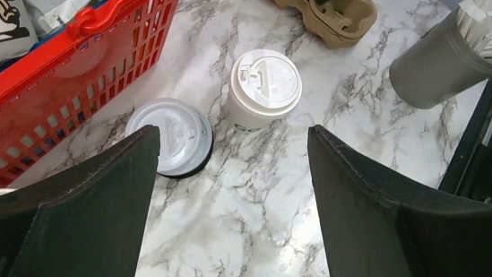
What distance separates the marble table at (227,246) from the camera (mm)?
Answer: 435 millimeters
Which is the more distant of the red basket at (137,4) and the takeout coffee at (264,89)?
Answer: the takeout coffee
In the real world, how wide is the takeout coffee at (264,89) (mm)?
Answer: 84 millimeters
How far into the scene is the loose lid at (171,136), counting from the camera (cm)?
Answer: 44 centimeters
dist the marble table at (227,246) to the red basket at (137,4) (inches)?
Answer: 12 inches
